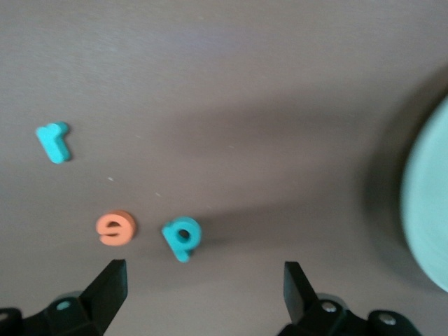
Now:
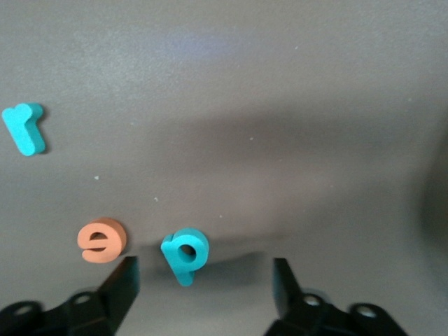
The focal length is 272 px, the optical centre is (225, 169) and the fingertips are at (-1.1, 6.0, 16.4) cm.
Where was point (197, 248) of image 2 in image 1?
[191, 232]
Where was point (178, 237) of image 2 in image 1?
[175, 224]
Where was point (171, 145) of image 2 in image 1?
[174, 143]
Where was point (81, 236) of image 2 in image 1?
[99, 224]
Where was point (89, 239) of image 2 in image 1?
[106, 227]
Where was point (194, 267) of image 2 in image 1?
[189, 247]
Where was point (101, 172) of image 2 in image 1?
[113, 173]
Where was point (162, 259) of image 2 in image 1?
[163, 240]
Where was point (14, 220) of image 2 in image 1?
[45, 214]
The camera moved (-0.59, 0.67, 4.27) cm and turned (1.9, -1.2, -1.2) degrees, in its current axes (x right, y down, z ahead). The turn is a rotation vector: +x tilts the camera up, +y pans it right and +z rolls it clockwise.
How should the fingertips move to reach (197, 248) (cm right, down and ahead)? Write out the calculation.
Same point in image 1: (191, 232)
Lens distortion: small
Corrected for the turn = (191, 232) rotated by (-1.9, 1.2, 1.2) degrees = (195, 241)
Shift in y = 241 - 248 = -7 px, too small to triangulate
Estimated depth ≈ 15.2 cm
Right of the camera = (x - centre x) * depth / focal length = (197 - 225) * 15.2 / 272 = -1.6 cm
Down from the camera = (y - centre y) * depth / focal length = (248 - 169) * 15.2 / 272 = 4.4 cm
Offset = (right, down, depth) - fingertips = (-1.6, 4.4, 15.2) - (-1.1, 6.0, 16.4) = (-0.5, -1.6, -1.2) cm
Would closing now pinch that exact spot? maybe
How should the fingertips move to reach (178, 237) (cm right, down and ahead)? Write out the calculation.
Same point in image 1: (175, 224)
Lens distortion: small
Corrected for the turn = (175, 224) rotated by (-1.9, 1.2, 1.2) degrees = (179, 232)
Shift in y = 232 - 237 = -5 px, too small to triangulate
Estimated depth ≈ 15.2 cm
Right of the camera = (x - centre x) * depth / focal length = (178 - 225) * 15.2 / 272 = -2.6 cm
Down from the camera = (y - centre y) * depth / focal length = (237 - 169) * 15.2 / 272 = 3.8 cm
Offset = (right, down, depth) - fingertips = (-2.6, 3.8, 15.2) - (-1.1, 6.0, 16.4) = (-1.5, -2.2, -1.2) cm
Would closing now pinch that exact spot? no
